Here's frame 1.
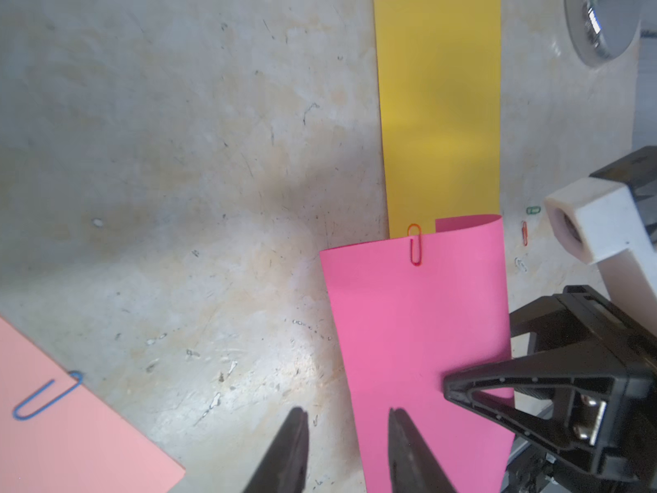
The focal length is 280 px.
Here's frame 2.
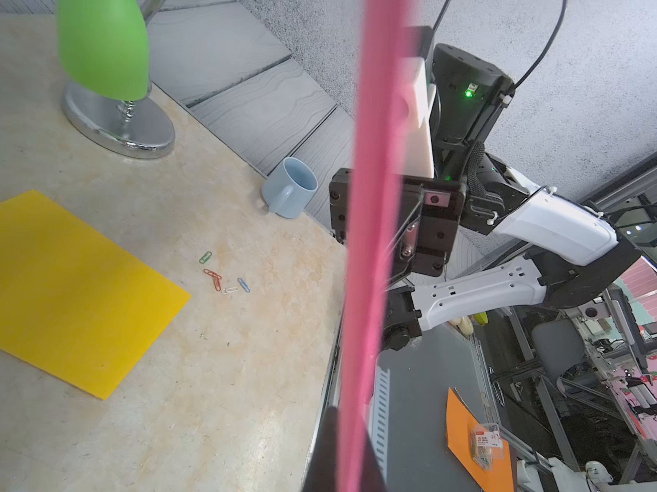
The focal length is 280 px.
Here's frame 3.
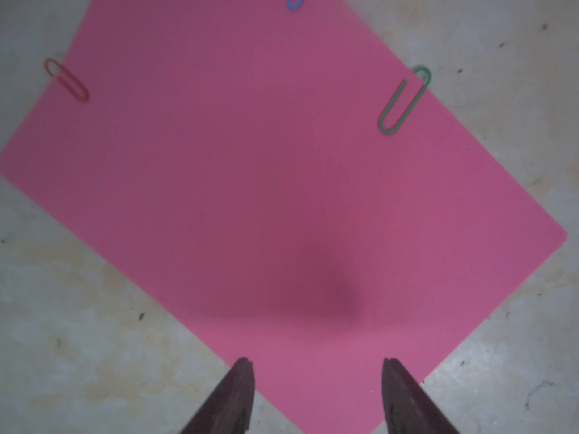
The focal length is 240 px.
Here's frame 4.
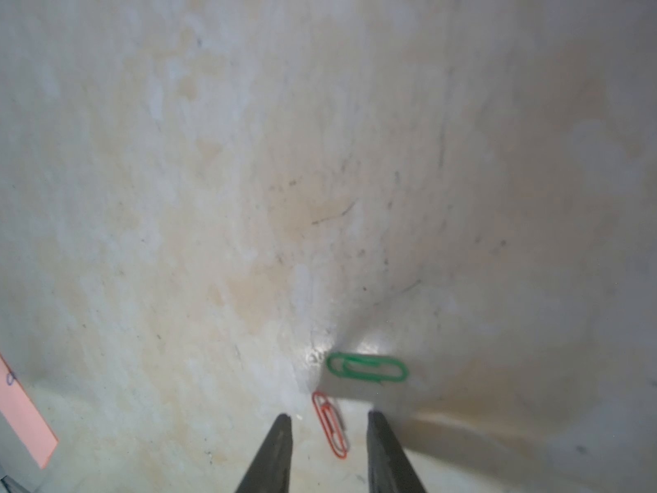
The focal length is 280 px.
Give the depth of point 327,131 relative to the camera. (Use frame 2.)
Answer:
Point 327,131 sits about 657 millimeters away.
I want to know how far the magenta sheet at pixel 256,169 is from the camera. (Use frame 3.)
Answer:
I'd say 107 millimeters.
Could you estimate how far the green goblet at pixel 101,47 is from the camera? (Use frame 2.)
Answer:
About 298 millimeters from the camera.
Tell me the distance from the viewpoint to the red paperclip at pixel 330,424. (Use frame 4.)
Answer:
100 millimeters or so.
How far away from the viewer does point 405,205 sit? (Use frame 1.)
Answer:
About 225 millimeters.
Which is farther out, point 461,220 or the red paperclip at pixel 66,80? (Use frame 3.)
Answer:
The red paperclip at pixel 66,80 is the more distant one.
